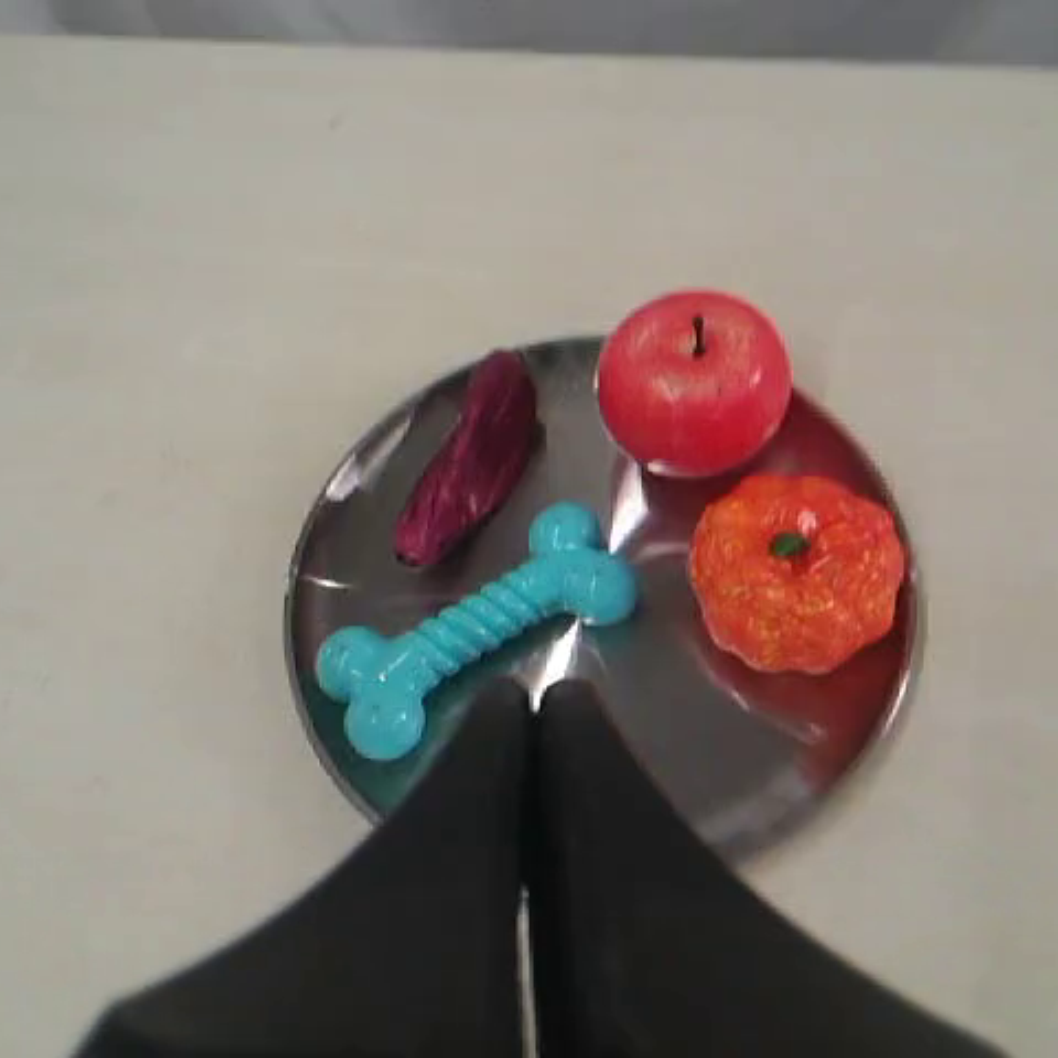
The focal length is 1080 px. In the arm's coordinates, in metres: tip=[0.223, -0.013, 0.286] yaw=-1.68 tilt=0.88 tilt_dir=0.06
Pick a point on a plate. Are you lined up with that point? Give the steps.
Plate: at (743, 748)
Spot straight below the gripper: (670, 1002)
Gap right in the picture ~ 0.034 m
Gap up in the picture ~ 0.087 m
Picture right, in the arm's axes = (cos(yaw), sin(yaw)) = (cos(-1.68), sin(-1.68)) = (-0.109, -0.994)
Picture up, in the arm's axes = (-sin(yaw), cos(yaw)) = (0.994, -0.109)
Move = gap right * picture right + gap up * picture up = 0.034 * (-0.109, -0.994) + 0.087 * (0.994, -0.109) = (0.083, -0.043) m
Target = tip + move = (0.223, -0.013) + (0.083, -0.043) = (0.306, -0.056) m
Length of the move = sqrt(0.083**2 + (-0.043)**2) = 0.093 m
Lined up (within 0.02 m)? 0.093 >= 0.02, so no
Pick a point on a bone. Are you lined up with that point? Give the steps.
Bone: at (366, 671)
Spot straight below the gripper: (670, 1002)
Gap right in the picture ~ -0.110 m
Gap up in the picture ~ 0.118 m
Picture right, in the arm's axes = (cos(yaw), sin(yaw)) = (cos(-1.68), sin(-1.68)) = (-0.109, -0.994)
Picture up, in the arm's axes = (-sin(yaw), cos(yaw)) = (0.994, -0.109)
Move = gap right * picture right + gap up * picture up = -0.110 * (-0.109, -0.994) + 0.118 * (0.994, -0.109) = (0.129, 0.096) m
Target = tip + move = (0.223, -0.013) + (0.129, 0.096) = (0.352, 0.083) m
Length of the move = sqrt(0.129**2 + 0.096**2) = 0.161 m
Lined up (within 0.02 m)? 0.161 >= 0.02, so no
